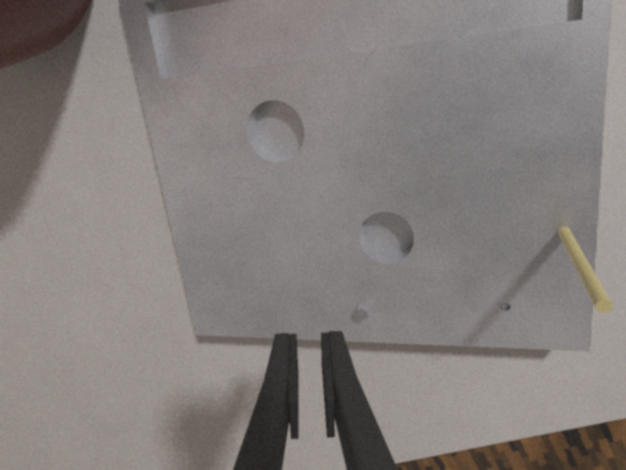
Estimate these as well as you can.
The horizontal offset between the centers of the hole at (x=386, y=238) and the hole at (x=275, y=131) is 0.070 m.
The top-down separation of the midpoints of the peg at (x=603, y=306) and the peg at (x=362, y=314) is 0.094 m.
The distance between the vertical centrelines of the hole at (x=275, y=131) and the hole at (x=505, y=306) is 0.130 m.
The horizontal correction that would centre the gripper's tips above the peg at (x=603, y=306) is 0.080 m.
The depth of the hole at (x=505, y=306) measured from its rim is 0.003 m.
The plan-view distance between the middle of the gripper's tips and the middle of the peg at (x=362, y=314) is 0.040 m.
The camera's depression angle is 64°.
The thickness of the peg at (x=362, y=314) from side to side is 0.006 m.
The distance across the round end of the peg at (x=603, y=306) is 0.004 m.
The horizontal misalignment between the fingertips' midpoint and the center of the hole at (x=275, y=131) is 0.062 m.
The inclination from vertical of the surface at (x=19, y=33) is 9°.
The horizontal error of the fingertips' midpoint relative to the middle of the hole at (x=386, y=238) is 0.008 m.
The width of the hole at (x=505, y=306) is 0.004 m.
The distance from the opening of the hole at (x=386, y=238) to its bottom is 0.013 m.
